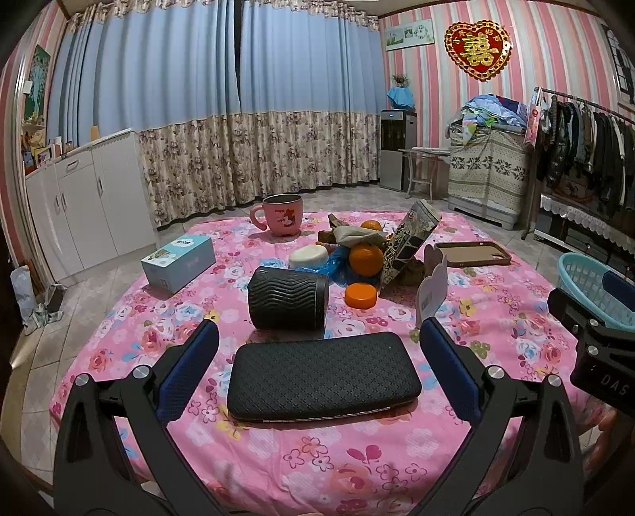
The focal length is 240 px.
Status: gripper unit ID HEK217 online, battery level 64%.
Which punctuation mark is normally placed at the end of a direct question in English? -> A question mark is normally placed at the end of a direct question.
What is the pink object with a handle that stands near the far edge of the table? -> It is a mug.
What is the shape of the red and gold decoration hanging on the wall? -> It is shaped like a heart.
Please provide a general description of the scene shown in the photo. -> The photo shows a furnished room with striped wallpaper, long curtains and a rack of clothes. In the foreground, a table with a floral covering holds an assortment of household items. Black gripper jaws with dark blue pads extend into view from the lower edge and the right side.
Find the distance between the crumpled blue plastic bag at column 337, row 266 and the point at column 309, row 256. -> 4.5 cm
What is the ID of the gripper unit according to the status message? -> The gripper unit ID is HEK217.
